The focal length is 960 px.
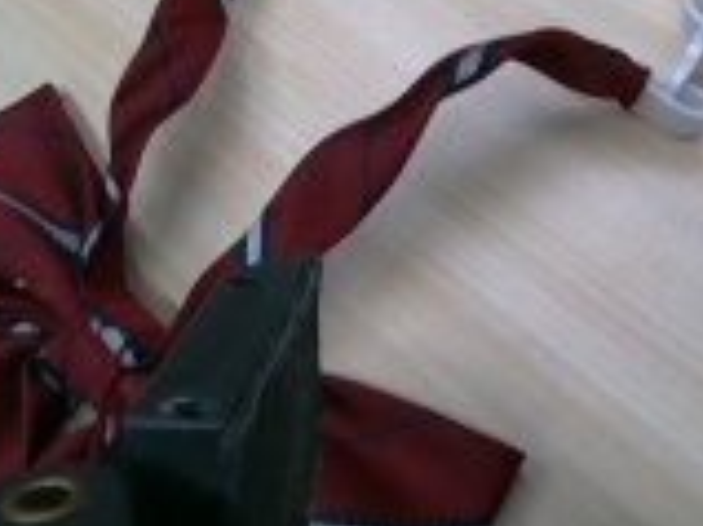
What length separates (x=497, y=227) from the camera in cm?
16.6

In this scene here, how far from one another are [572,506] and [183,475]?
9.0cm

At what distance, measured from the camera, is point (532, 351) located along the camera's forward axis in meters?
0.156

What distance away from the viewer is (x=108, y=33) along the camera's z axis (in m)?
0.207

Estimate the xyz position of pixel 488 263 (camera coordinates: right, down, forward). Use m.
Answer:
(0.024, 0.000, 0.164)

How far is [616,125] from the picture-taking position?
0.169 m

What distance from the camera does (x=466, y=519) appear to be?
0.466 feet

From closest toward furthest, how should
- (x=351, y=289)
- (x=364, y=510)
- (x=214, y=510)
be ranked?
(x=214, y=510) < (x=364, y=510) < (x=351, y=289)

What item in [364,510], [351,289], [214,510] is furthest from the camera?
[351,289]

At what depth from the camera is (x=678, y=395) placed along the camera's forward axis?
0.147 metres

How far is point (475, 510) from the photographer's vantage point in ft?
0.467

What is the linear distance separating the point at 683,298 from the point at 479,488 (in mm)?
46

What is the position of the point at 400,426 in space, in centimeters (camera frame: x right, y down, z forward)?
(0.8, 2.5, 14.9)

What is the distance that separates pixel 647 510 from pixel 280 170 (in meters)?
0.089

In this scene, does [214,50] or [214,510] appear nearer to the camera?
[214,510]

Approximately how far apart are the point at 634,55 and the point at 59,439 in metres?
0.121

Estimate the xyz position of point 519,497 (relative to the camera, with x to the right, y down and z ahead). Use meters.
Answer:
(0.026, 0.036, 0.146)

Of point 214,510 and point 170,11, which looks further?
point 170,11

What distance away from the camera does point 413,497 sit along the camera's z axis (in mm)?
144

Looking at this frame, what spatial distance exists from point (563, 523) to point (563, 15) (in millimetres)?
96

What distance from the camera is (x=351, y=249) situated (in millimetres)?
171

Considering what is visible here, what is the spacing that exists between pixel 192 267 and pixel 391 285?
1.47 inches

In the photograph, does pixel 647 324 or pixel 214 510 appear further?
pixel 647 324
